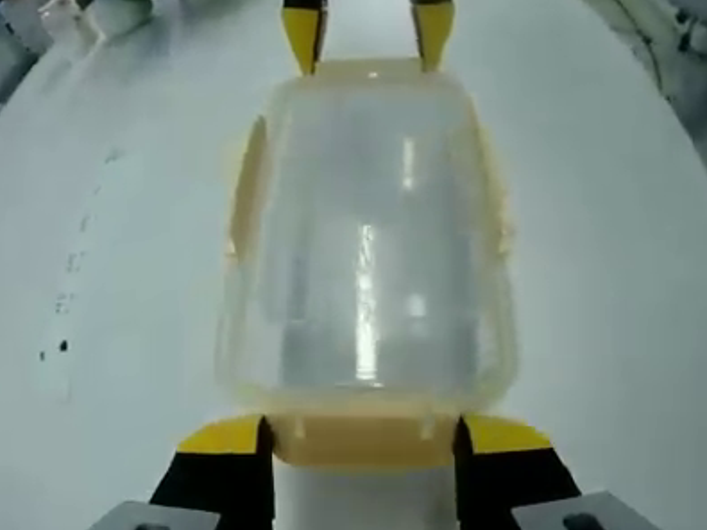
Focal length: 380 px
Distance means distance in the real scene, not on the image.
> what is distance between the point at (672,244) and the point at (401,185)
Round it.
approximately 8 in
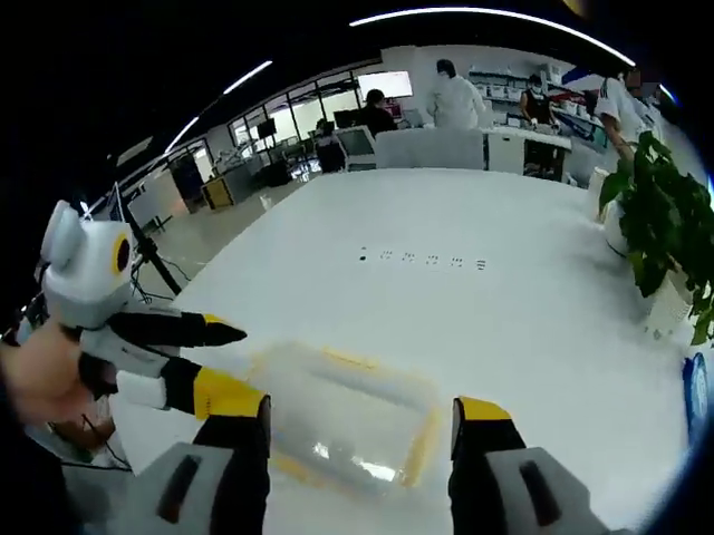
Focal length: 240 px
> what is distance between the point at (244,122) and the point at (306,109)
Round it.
approximately 71 in
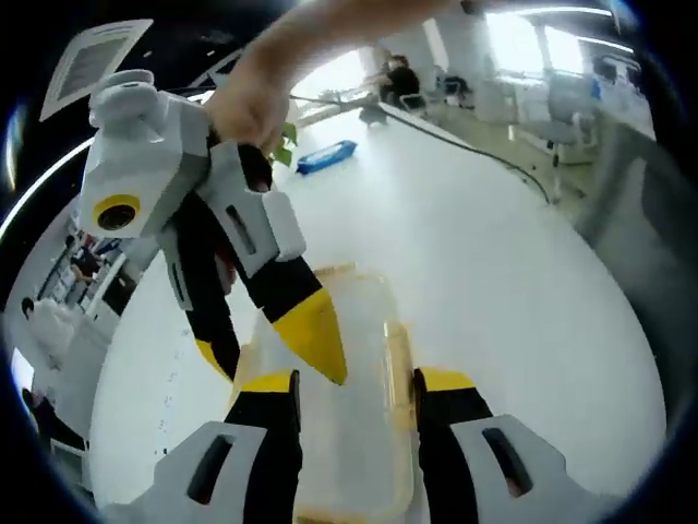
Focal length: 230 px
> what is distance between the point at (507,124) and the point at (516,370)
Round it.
approximately 143 in
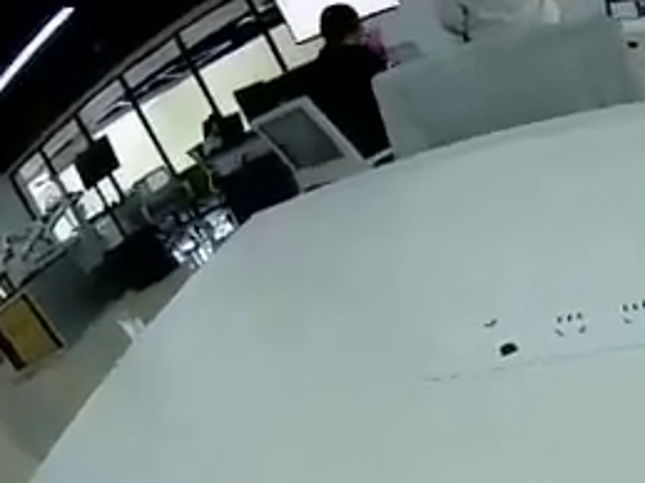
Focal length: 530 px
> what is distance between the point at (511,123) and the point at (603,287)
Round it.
approximately 23 in
